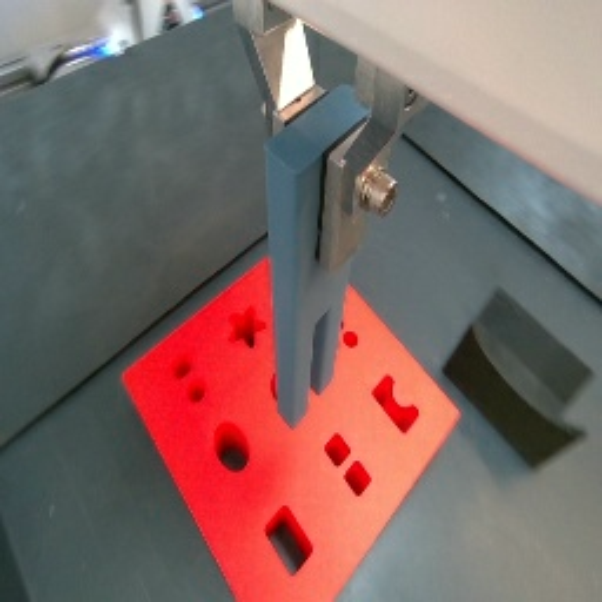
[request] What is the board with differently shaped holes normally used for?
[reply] It is used for fitting matching shaped pieces into its holes.
[request] How far off is the big flat red block at 259,506 from whoever took this picture? I need it in mm. A rough figure will do.
[reply] 300 mm.
[request] Work out how far pixel 83,184 is from the camera's viewpoint. I need it in mm. A rough figure will do.
[reply] 352 mm.
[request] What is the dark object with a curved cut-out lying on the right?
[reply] It is a dark block with a concave curve cut into one side.
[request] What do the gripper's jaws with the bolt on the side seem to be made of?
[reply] Silvery metal.
